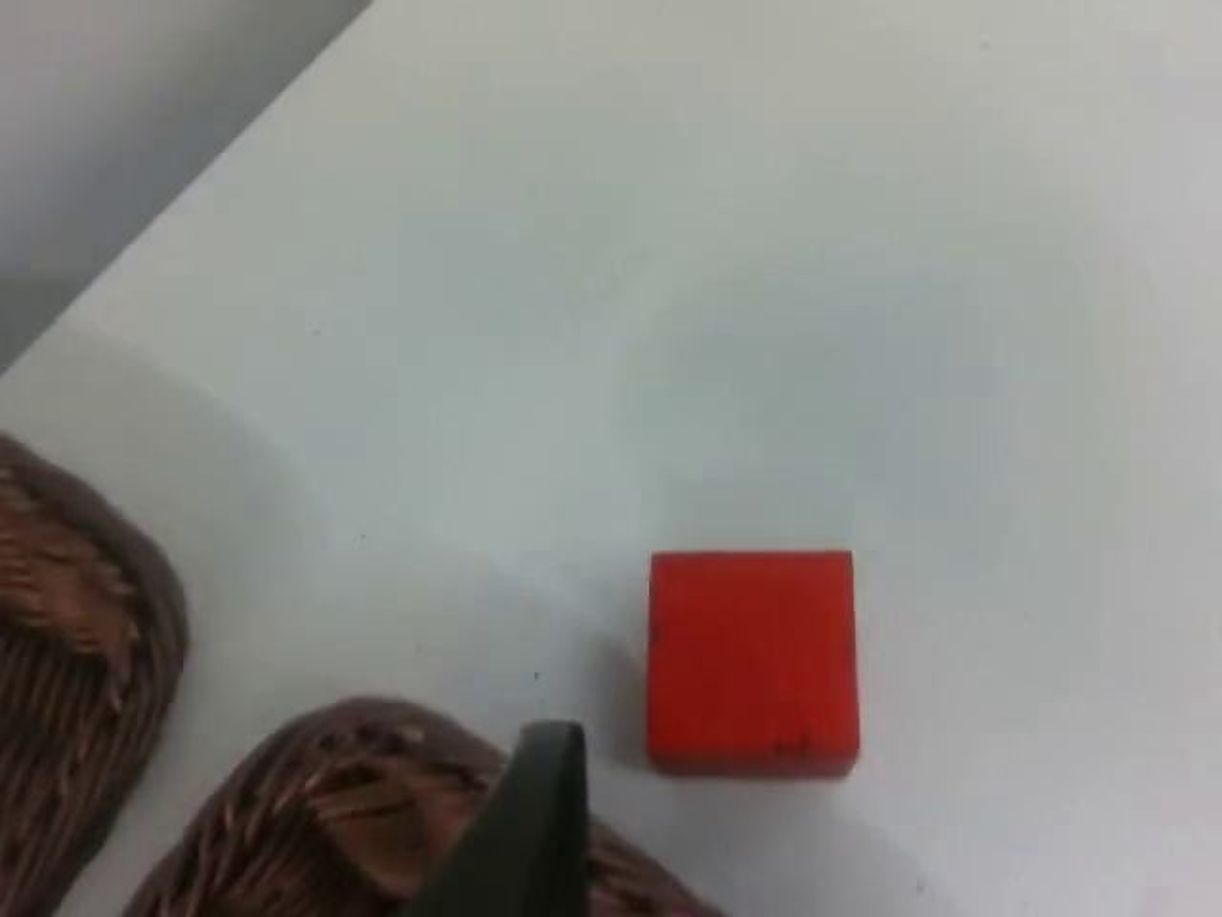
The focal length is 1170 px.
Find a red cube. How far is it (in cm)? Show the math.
Position in the image: (751, 661)
Endpoints: (752, 551), (752, 776)
Span in pixels = 776 - 551 = 225 px
Real span ≈ 5.7 cm
Distance = focal length * real span / span in pixels = 1170 * 5.7 / 225 = 29.6 cm
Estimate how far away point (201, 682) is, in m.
0.34
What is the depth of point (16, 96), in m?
0.37
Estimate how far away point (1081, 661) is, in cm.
31.2
